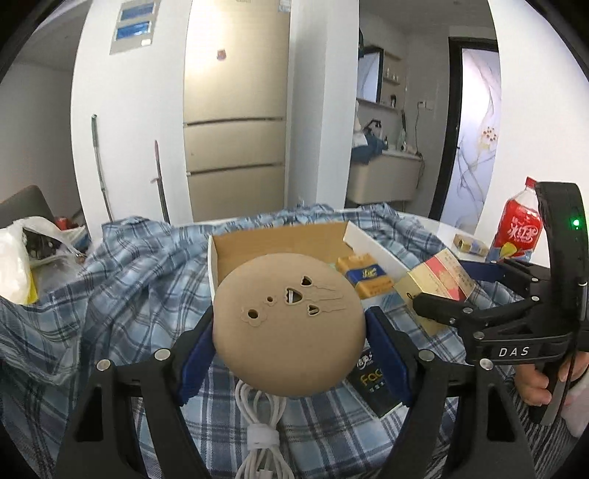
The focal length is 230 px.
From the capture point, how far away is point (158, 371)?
0.059 m

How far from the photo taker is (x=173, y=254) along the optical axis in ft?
1.018

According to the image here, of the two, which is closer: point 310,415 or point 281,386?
point 281,386

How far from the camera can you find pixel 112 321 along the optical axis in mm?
186

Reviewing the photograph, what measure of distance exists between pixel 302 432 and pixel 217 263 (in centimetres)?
24.9

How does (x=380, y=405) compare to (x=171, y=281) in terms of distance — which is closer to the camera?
(x=380, y=405)

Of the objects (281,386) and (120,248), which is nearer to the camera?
(281,386)

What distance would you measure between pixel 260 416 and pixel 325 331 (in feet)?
0.391

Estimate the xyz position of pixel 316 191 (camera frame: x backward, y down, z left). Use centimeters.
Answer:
(-142.3, -36.7, -14.4)

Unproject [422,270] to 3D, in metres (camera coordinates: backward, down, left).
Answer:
(-0.170, 0.018, -0.109)

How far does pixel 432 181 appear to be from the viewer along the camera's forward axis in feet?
5.758

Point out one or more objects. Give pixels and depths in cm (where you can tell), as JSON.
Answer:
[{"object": "box", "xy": [280, 240], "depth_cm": 36.3}, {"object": "coiled white cable", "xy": [260, 424]}, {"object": "tan disc", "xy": [289, 324], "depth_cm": 9.3}, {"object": "plaid cloth", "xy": [122, 295], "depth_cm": 22.1}, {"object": "black packet", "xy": [372, 383], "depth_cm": 15.5}]

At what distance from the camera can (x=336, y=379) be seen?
0.283 feet

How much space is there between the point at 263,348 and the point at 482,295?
0.334 metres

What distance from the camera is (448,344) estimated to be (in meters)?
0.207

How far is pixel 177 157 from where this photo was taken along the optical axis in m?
1.305

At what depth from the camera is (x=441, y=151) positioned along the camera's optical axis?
1.574m

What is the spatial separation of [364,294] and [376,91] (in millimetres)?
2136
